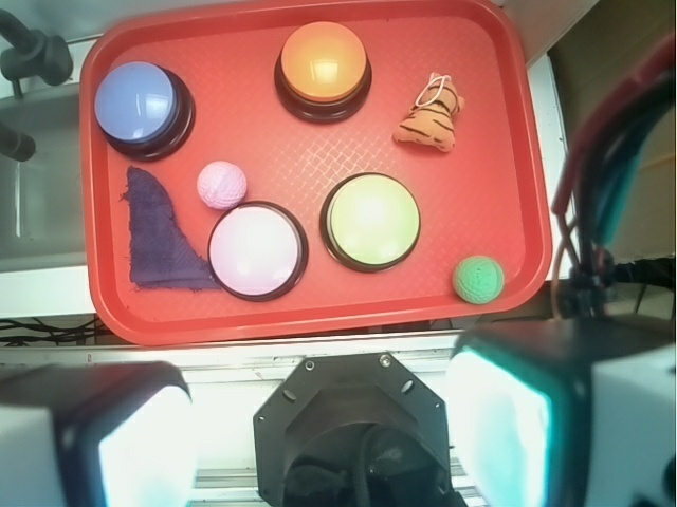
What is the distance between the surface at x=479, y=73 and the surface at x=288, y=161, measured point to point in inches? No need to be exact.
9
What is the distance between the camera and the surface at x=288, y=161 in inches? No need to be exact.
13
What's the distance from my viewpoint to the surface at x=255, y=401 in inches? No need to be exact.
13
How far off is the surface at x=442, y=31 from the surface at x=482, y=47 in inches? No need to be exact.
2
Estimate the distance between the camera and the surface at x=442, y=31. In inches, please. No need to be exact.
14
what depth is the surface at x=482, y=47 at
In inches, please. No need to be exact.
14
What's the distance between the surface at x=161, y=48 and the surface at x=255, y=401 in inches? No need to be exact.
15
